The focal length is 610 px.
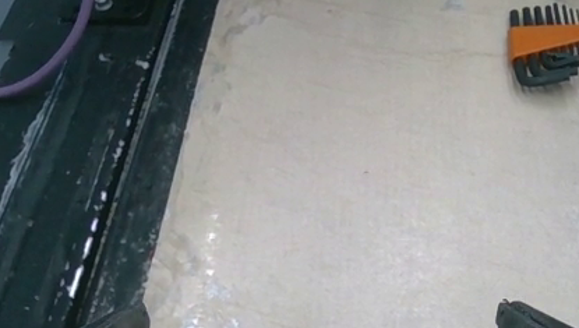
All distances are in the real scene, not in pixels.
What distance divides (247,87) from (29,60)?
167 millimetres

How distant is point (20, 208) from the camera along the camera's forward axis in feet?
1.26

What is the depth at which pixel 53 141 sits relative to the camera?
412 millimetres

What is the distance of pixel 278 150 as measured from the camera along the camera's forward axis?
390 mm

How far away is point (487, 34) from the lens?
1.378ft

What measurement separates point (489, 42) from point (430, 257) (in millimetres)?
172

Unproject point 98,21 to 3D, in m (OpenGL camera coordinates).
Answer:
(-0.145, 0.108, -0.472)

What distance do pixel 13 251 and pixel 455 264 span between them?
0.26m

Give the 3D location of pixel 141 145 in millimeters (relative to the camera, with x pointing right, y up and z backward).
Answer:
(-97, 12, -410)

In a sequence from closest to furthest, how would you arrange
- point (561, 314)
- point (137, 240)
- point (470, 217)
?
point (561, 314), point (470, 217), point (137, 240)

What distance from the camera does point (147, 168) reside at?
0.40 metres

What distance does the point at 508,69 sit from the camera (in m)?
0.40

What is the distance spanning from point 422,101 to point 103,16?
0.820 feet

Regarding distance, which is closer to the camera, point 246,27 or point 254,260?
point 254,260

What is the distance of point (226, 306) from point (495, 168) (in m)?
0.18

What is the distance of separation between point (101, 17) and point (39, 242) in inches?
7.37

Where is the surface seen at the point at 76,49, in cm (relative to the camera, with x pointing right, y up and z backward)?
(-15.7, 8.5, -46.1)

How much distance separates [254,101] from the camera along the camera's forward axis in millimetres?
416

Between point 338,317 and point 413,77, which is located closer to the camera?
point 338,317

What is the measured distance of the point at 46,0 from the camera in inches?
19.49

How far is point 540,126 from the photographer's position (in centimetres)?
37.0

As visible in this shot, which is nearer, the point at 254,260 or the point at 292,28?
the point at 254,260

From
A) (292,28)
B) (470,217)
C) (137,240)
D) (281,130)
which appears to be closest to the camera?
(470,217)
